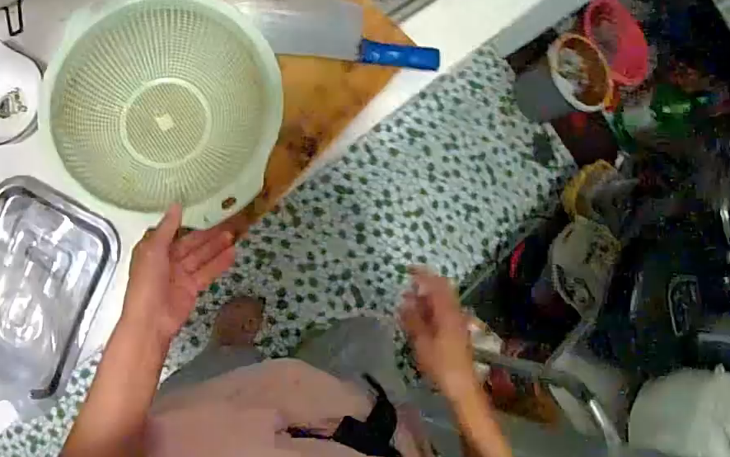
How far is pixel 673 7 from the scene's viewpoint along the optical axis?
1460 mm

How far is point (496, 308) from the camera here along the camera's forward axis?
1.51m

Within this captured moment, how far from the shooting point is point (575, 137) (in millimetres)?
1707

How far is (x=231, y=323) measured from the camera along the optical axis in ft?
4.41

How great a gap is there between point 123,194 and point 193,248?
5.64 inches

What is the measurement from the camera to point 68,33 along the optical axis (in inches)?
17.52

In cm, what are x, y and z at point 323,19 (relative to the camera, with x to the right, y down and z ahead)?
(-5.2, -27.6, 63.2)

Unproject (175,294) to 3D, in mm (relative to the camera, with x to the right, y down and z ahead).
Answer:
(-175, 62, 447)

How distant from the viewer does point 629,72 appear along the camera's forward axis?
5.147ft

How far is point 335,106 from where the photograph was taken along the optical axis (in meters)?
0.65

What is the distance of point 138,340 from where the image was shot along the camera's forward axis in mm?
404

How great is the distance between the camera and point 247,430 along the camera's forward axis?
38.0 cm

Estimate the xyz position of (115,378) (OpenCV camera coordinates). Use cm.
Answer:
(-21.2, 13.0, 38.3)

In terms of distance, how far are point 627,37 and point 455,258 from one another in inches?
39.08
